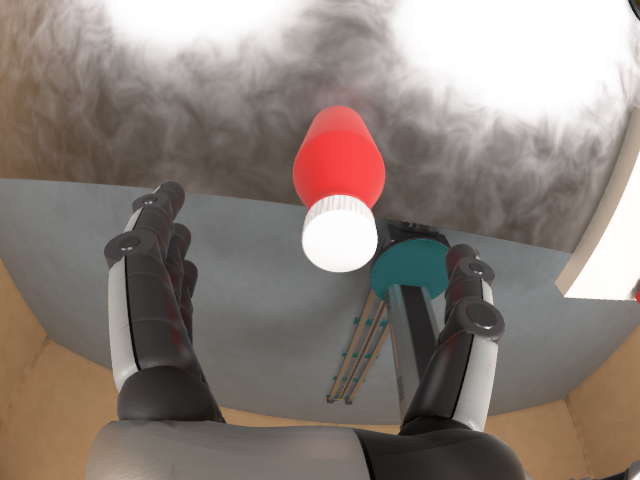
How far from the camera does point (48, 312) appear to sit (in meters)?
2.417

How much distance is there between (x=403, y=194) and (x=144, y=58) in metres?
0.404

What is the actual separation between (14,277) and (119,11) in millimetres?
4435

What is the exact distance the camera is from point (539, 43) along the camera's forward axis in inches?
8.61

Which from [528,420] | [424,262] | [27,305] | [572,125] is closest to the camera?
[572,125]

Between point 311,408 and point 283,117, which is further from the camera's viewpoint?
point 311,408

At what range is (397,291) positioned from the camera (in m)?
1.277

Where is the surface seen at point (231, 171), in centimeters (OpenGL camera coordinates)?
(-12.0, 9.3, -35.8)

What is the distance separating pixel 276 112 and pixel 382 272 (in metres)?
1.075

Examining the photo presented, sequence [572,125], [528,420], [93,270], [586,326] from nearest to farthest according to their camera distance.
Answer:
[572,125], [93,270], [586,326], [528,420]

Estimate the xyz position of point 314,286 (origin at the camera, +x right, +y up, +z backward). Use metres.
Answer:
(-0.034, -0.285, -1.696)

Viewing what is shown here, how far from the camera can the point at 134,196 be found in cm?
139.9

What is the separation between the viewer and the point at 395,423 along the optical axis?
3.107 metres

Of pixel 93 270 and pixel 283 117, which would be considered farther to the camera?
pixel 93 270

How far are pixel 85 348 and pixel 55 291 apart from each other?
1247 mm

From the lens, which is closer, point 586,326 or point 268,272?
point 268,272

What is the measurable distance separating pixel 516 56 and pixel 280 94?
30.9 centimetres

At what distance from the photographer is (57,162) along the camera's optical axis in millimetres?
347

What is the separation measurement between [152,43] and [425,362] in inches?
46.79

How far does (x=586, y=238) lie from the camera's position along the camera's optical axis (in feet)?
1.185

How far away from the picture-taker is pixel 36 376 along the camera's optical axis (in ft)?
7.776

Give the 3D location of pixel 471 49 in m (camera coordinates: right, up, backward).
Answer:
(0.182, 0.229, -0.245)

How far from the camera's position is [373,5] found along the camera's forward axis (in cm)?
23.1
